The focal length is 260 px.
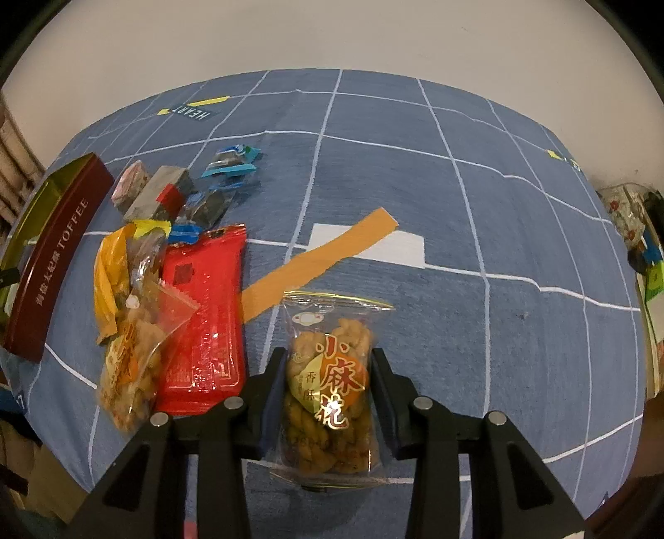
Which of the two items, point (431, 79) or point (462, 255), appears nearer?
point (462, 255)

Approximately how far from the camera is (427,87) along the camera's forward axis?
28.4 centimetres

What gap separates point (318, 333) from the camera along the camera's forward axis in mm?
114

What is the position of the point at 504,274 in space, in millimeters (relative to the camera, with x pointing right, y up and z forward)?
(122, 8, 145)

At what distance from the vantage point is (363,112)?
9.18 inches

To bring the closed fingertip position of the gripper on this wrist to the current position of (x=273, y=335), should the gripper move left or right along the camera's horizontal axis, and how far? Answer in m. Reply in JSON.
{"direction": "left", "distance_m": 0.030}

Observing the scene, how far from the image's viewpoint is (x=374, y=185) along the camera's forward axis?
179 mm

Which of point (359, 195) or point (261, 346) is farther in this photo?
point (359, 195)

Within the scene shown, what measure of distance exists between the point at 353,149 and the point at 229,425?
21.7 cm

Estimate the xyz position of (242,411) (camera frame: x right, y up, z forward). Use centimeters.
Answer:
(-2.7, -4.0, 7.2)

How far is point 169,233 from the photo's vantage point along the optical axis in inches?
5.28

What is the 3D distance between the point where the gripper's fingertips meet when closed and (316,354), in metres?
0.02

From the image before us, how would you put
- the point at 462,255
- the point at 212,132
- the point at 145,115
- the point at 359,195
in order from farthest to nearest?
1. the point at 145,115
2. the point at 212,132
3. the point at 359,195
4. the point at 462,255

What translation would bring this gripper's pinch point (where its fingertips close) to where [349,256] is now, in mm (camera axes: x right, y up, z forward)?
(12, 55, 23)

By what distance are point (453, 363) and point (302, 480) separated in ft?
0.32

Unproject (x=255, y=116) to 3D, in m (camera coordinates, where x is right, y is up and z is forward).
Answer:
(-0.082, 0.195, 0.236)

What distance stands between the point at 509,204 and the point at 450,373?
6.40 inches

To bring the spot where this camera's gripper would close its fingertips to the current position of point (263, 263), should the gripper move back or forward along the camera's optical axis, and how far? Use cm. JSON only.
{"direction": "forward", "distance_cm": 2.2}

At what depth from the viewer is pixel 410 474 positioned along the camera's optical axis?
0.10m

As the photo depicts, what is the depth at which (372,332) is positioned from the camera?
12.1 cm

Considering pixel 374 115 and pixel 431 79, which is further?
pixel 431 79

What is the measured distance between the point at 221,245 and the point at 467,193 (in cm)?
19.1

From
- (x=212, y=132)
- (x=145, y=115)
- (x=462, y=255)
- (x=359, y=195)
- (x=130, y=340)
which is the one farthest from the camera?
(x=145, y=115)

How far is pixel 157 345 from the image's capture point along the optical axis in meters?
0.10

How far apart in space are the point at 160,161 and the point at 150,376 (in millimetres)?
234

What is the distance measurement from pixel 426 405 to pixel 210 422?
0.226ft

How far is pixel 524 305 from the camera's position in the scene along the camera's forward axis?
0.443ft
